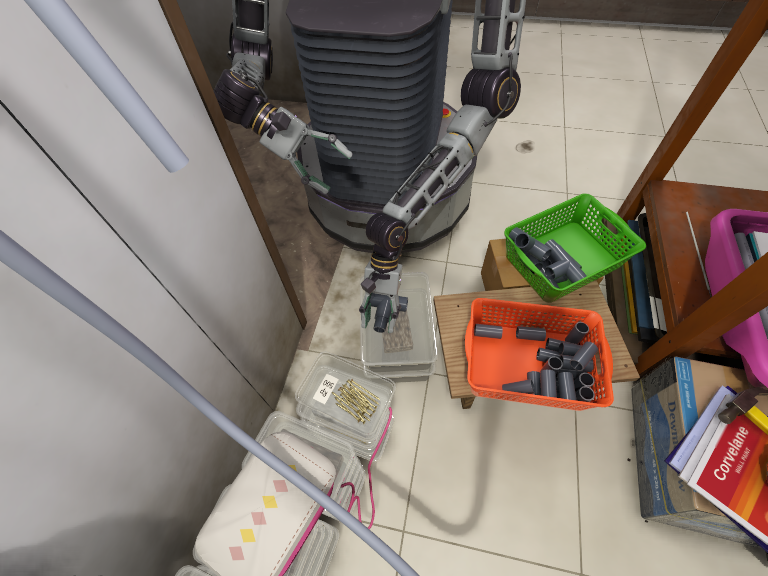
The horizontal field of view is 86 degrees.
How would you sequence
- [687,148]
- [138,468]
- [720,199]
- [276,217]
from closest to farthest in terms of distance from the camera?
1. [138,468]
2. [720,199]
3. [276,217]
4. [687,148]

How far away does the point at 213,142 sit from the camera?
2.213ft

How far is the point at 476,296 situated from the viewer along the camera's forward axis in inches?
43.89

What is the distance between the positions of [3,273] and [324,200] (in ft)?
3.015

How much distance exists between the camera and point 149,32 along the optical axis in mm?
511

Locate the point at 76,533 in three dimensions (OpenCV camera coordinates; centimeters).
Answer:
(-38.8, 31.0, 52.0)

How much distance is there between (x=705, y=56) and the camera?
2.007m

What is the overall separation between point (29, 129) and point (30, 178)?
1.78 inches

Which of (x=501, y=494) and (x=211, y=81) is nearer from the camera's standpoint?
(x=501, y=494)

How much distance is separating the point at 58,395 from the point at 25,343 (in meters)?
0.080

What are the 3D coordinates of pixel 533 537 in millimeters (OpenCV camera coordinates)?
(346, 577, 953)

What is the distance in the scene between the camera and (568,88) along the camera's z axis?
6.253 feet

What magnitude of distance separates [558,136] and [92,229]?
173.6 centimetres

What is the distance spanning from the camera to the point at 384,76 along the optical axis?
33.69 inches

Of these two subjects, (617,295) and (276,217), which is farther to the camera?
(276,217)

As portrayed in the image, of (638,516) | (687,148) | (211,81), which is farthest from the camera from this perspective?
(211,81)

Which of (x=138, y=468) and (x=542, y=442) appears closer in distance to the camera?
(x=138, y=468)

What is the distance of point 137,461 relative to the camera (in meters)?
0.613

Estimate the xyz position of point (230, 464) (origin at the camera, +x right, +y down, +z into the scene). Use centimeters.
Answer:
(-34.2, 39.4, 91.9)

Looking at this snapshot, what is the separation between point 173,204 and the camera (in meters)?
0.603

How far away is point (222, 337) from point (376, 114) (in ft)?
1.942

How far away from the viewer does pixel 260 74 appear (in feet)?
3.169

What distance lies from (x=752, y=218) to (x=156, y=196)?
51.36 inches
